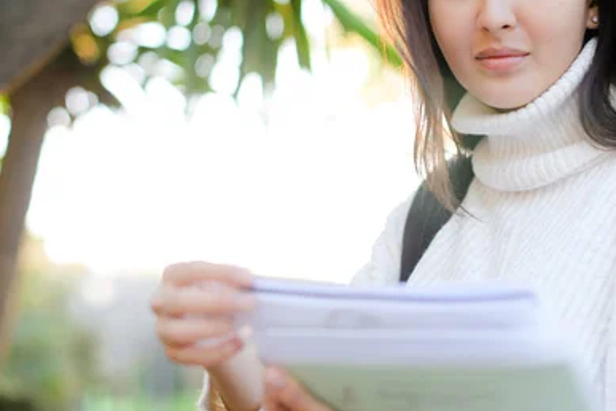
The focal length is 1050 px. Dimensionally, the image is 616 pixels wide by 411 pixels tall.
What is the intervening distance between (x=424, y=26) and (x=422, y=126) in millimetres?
141

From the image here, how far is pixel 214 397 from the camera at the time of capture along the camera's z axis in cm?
120

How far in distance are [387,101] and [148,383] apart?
11.2 m

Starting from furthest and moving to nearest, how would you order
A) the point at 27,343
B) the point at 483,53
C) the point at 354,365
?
1. the point at 27,343
2. the point at 483,53
3. the point at 354,365

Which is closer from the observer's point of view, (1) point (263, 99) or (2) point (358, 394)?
(2) point (358, 394)

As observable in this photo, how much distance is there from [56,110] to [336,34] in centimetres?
121

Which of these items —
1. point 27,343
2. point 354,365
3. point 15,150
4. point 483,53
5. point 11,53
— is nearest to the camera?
point 354,365

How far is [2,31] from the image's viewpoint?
224 cm

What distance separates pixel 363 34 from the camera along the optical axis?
3689 millimetres

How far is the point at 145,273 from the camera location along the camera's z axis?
1680 cm

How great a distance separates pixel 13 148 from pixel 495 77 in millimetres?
3123

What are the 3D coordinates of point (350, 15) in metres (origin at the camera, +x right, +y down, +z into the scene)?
(0.15, -0.68, 3.76)

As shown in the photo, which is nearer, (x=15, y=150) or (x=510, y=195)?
(x=510, y=195)

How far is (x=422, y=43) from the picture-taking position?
141cm

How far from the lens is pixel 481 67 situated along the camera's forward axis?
1.23 m

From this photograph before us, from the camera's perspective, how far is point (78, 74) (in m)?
4.07

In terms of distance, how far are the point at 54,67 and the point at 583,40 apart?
3029 mm

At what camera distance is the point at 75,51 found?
13.2 feet

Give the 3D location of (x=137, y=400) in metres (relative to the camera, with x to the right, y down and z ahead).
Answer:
(-3.01, 3.44, 18.87)

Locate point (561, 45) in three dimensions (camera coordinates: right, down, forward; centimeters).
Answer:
(29, -18, 121)

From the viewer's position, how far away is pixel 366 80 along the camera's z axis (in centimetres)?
888

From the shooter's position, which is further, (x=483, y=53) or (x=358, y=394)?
(x=483, y=53)

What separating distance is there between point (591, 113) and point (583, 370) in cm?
48
